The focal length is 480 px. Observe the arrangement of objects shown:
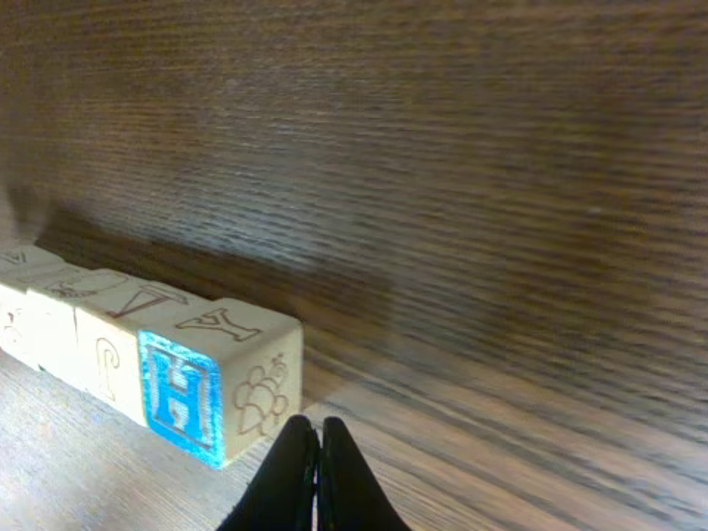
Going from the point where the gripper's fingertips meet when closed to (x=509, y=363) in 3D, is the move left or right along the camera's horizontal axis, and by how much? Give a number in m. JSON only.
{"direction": "right", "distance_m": 0.041}

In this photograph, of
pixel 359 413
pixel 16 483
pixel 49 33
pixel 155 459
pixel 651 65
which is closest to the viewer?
pixel 651 65

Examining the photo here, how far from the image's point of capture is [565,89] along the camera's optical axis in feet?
0.284

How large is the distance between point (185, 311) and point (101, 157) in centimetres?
7.4

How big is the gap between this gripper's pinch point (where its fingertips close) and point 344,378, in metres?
0.033

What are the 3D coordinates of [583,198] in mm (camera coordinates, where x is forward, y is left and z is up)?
(89, -41, 12)

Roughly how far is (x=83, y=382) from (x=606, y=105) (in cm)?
15.2

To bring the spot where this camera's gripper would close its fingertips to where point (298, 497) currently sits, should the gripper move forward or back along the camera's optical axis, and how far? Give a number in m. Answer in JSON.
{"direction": "back", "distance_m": 0.031}

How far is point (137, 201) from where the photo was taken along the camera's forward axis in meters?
0.157

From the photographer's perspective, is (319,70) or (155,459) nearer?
(319,70)

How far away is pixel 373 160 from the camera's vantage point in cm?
10.8

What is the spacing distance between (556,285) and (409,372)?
4.0 cm

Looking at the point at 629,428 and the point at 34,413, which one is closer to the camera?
the point at 629,428

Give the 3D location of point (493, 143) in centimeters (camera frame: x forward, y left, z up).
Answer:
(9.5, -2.7, 2.3)

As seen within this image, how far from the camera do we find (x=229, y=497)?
0.540ft

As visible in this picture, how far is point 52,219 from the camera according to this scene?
7.46 inches

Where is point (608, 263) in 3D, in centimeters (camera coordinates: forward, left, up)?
(8.9, -4.5, 0.0)

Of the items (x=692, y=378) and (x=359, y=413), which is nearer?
(x=692, y=378)

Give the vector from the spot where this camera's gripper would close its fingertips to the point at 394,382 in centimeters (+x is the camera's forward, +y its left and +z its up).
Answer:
(2.4, -1.8, 0.6)

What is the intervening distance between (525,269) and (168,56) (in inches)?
4.47

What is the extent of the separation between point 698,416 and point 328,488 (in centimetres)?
6.6

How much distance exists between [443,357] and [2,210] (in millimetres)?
220

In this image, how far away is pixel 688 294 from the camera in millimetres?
84

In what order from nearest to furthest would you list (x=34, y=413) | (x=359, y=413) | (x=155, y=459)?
(x=359, y=413) → (x=155, y=459) → (x=34, y=413)

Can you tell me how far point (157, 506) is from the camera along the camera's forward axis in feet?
0.635

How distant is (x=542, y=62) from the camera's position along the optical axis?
0.088 m

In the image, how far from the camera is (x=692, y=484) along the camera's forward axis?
0.296 ft
